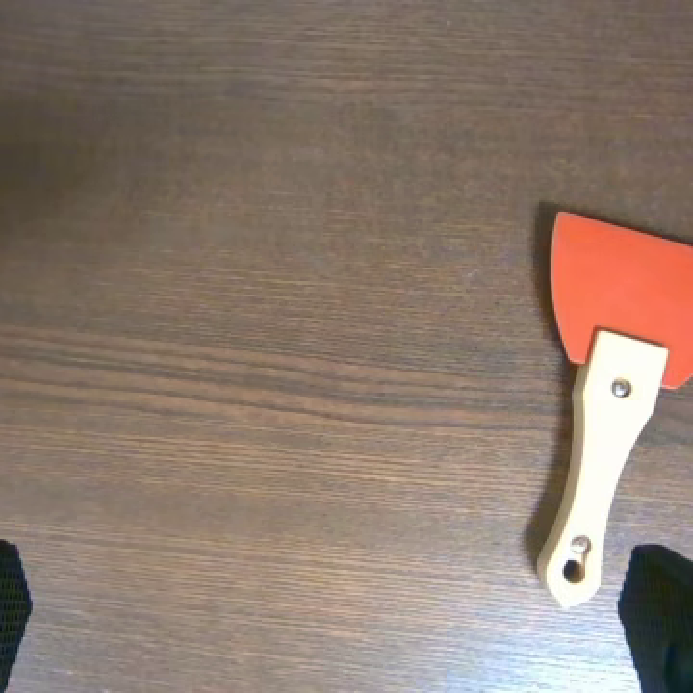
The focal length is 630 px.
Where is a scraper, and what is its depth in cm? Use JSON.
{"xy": [651, 295], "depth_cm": 30.2}
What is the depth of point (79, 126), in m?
0.343
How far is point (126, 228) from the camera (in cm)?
33.4
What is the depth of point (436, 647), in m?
0.300
